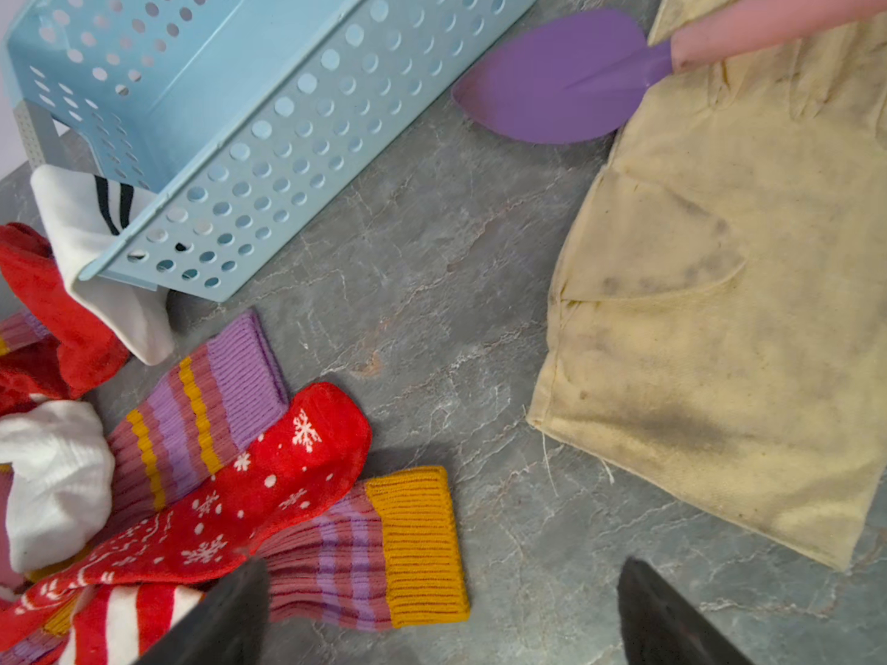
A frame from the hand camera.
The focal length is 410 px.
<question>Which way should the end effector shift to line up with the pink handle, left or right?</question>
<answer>right</answer>
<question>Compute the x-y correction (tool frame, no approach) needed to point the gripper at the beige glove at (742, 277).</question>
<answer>right 12.8 centimeters, then up 3.8 centimeters</answer>
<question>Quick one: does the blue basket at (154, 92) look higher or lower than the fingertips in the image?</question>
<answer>higher</answer>
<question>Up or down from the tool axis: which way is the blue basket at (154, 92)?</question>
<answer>up</answer>
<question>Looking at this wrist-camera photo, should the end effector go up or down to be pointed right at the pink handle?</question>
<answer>up</answer>
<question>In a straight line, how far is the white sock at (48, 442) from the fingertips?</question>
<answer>roughly 31.3 centimeters</answer>
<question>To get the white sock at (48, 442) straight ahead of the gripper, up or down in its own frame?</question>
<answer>down</answer>
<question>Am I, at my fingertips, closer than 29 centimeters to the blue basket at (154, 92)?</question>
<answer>no</answer>
